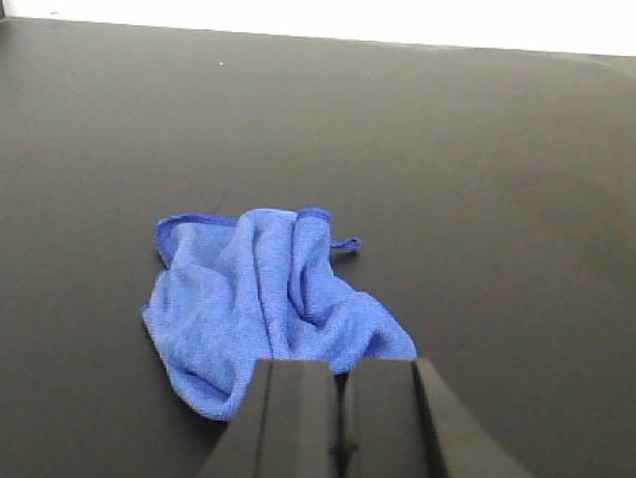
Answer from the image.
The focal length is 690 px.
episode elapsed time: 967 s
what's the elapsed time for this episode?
967 s
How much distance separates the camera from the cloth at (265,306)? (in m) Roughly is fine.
0.33
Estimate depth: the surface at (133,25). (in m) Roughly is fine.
0.87
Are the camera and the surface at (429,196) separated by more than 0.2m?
yes
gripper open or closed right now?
It looks closed or nearly so, with the two fingers side by side and only a thin gap between them.
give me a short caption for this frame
A crumpled blue cloth lies on a dark surface in front of a gripper.
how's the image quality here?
The cloth is reasonably clear, but the image is a bit grainy and the strip along the top is blown out to white.
